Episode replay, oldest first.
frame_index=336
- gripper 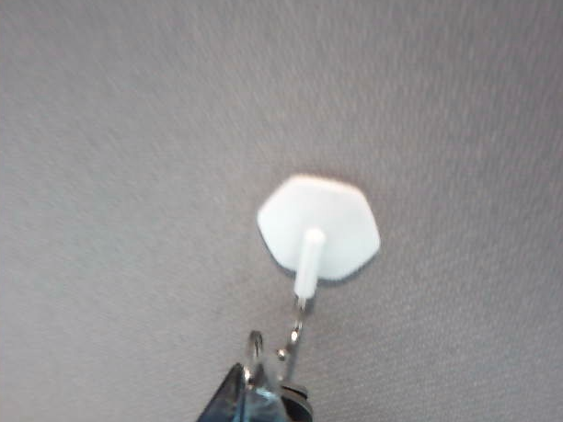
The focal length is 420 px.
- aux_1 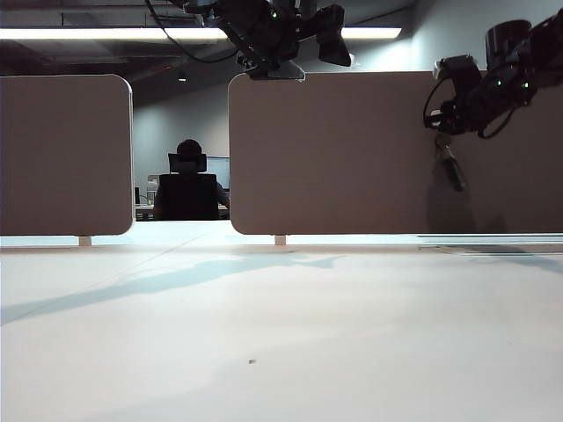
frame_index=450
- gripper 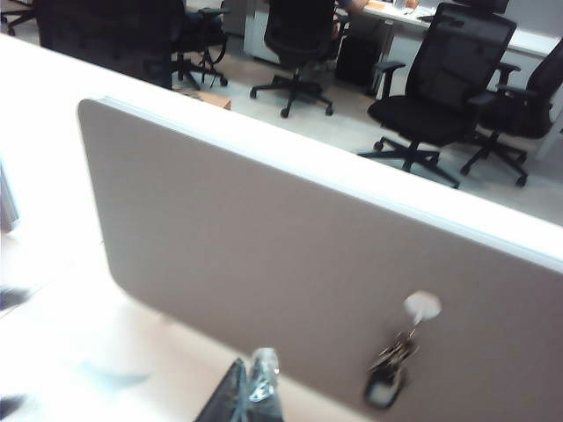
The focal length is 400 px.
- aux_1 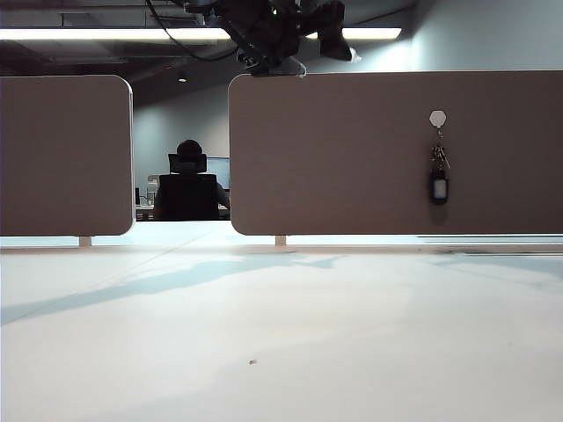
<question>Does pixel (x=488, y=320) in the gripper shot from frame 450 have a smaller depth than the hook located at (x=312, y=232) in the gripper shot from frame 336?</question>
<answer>No</answer>
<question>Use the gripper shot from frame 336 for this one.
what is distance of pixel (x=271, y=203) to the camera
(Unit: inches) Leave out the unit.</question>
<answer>4.3</answer>
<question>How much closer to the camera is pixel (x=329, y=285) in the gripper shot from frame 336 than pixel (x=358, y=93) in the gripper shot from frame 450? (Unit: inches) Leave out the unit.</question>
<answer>136.4</answer>
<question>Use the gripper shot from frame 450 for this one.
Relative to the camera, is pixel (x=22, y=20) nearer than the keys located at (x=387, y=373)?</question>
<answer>No</answer>
